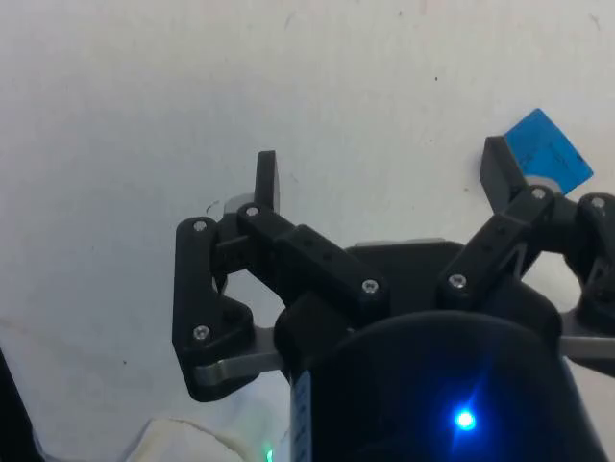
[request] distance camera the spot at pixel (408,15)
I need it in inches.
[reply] 17.1 in
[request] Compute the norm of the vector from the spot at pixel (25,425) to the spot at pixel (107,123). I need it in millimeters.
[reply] 383 mm
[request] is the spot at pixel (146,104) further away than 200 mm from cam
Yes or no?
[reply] Yes
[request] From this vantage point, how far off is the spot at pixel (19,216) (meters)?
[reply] 0.514 m
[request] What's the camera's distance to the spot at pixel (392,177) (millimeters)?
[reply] 506 mm
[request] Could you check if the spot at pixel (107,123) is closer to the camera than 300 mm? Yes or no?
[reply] No
